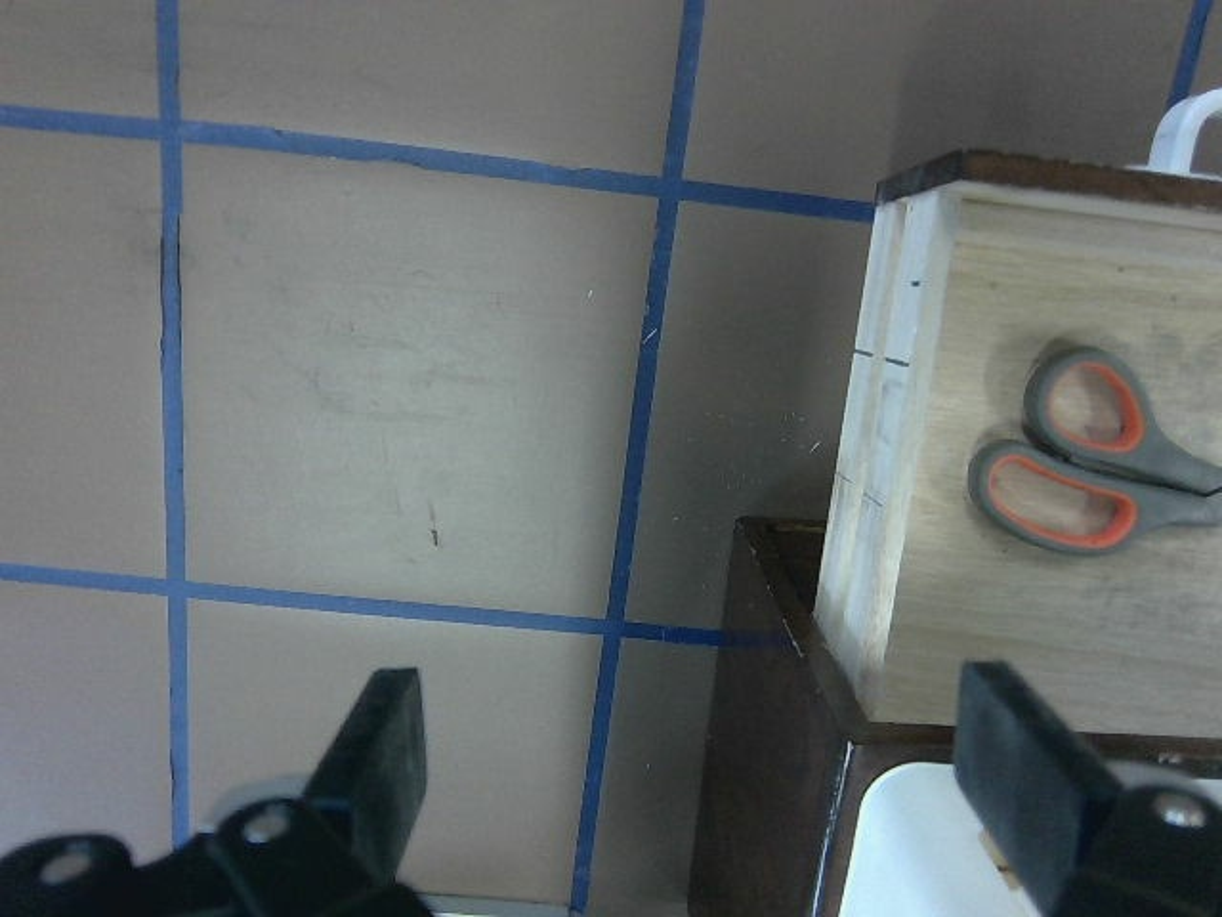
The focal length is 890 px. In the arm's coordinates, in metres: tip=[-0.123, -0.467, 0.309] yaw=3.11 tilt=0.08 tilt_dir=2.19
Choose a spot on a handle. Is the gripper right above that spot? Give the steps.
Handle: at (1173, 148)
Spot straight below the gripper: (632, 371)
Gap right in the image ≈ 0.176 m
Gap up in the image ≈ 0.097 m
Image right, in the arm's axes = (cos(yaw), sin(yaw)) = (cos(3.11), sin(3.11)) = (-1.000, 0.032)
Image up, in the arm's axes = (-sin(yaw), cos(yaw)) = (-0.032, -1.000)
Move = gap right × image right + gap up × image up = 0.176 × (-1.000, 0.032) + 0.097 × (-0.032, -1.000) = (-0.179, -0.091) m
Target = tip + move = (-0.123, -0.467) + (-0.179, -0.091) = (-0.302, -0.558) m
Distance to move = √((-0.179)² + (-0.091)²) = 0.201 m
Lined up (within 0.02 m)? 0.201 ≥ 0.02, so no
